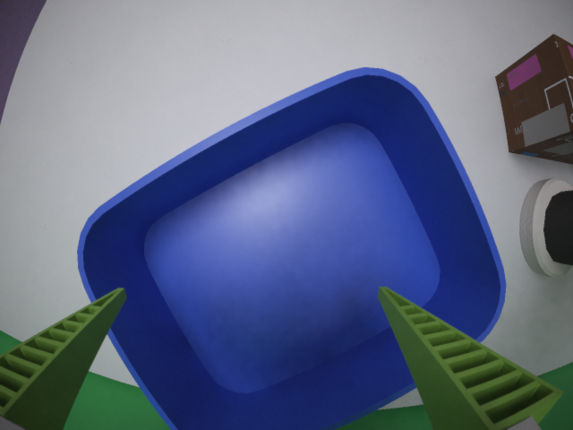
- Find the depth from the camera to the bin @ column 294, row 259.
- 189 millimetres
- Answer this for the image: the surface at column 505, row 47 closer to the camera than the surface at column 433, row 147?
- no
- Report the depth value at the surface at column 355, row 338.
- 186 millimetres
